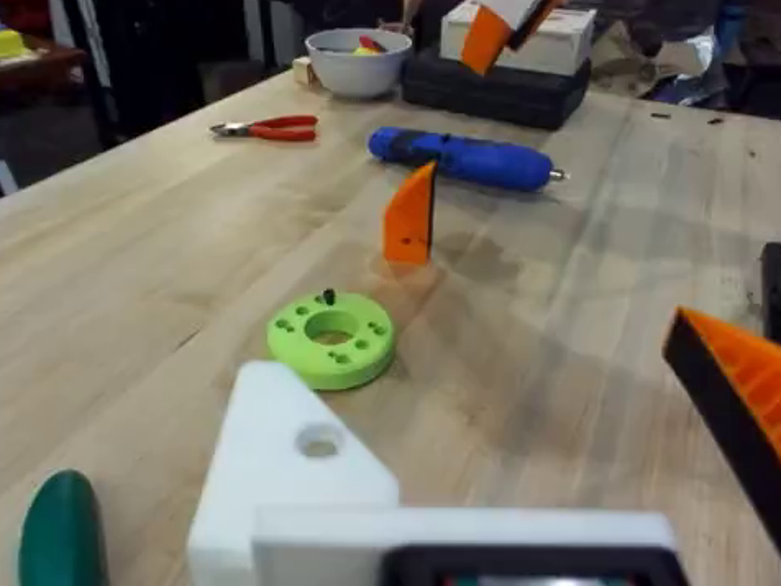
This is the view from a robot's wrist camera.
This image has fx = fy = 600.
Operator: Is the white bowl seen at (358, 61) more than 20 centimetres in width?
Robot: no
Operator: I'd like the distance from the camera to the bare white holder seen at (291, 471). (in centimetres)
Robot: 12.7 centimetres
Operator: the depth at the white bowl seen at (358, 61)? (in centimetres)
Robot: 80.2 centimetres
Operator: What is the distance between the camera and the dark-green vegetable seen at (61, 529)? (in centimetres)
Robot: 28.0 centimetres
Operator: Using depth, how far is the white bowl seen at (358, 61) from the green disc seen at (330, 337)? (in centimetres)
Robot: 50.4 centimetres
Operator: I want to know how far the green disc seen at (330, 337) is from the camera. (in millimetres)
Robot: 434 millimetres
